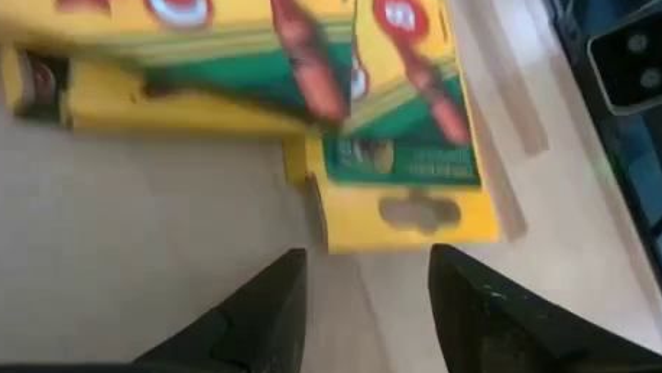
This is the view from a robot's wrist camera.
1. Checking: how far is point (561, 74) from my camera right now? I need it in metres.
Estimated at 0.236 metres.
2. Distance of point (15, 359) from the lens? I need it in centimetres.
That's 7.7 centimetres.
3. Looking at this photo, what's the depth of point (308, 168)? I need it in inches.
I'd say 4.3 inches.
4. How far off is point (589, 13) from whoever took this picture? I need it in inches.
10.0 inches, roughly.
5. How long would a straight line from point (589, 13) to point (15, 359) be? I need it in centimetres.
~28.9 centimetres
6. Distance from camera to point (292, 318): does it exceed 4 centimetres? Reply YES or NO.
YES
